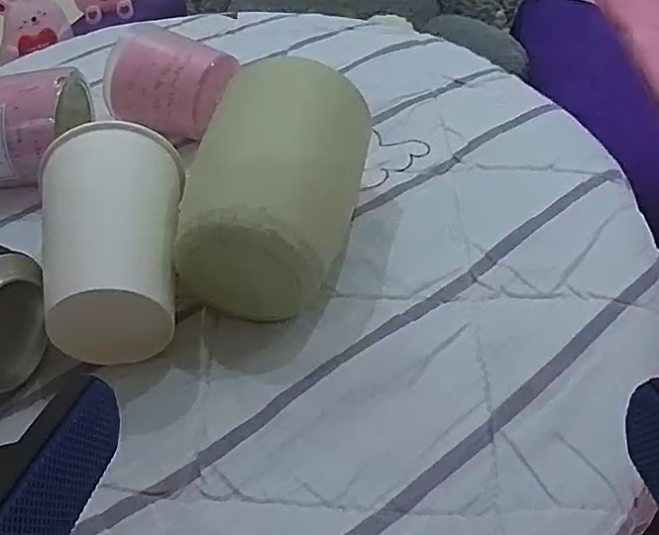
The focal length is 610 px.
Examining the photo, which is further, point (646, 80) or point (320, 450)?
point (646, 80)

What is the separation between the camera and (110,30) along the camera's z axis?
510 millimetres

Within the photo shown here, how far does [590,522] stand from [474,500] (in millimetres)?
43

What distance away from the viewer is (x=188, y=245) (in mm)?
229

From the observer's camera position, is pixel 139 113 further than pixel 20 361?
Yes

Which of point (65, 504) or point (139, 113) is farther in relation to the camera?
point (139, 113)

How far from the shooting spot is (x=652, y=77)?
2.390 ft

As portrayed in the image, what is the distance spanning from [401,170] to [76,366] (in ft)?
0.636

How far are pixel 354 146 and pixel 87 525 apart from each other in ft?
0.623

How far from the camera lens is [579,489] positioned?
0.631ft

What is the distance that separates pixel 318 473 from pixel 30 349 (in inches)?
5.06

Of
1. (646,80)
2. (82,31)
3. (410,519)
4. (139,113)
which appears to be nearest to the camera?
(410,519)

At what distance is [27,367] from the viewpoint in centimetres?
23.3

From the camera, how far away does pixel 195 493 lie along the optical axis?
0.661 ft

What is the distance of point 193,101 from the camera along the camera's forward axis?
1.085 feet

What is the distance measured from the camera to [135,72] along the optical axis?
33.7cm

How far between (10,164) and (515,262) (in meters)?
0.275

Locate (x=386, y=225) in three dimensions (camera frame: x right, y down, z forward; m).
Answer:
(0.028, -0.020, 0.295)

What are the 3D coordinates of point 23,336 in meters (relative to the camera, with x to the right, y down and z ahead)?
(-0.125, 0.030, 0.227)

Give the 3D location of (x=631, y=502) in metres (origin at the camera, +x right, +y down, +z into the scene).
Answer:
(0.110, 0.090, 0.195)

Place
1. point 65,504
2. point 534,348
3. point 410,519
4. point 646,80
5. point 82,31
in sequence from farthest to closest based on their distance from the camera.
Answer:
1. point 82,31
2. point 646,80
3. point 534,348
4. point 410,519
5. point 65,504

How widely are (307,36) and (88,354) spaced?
1.073 ft

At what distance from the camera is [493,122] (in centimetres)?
35.9
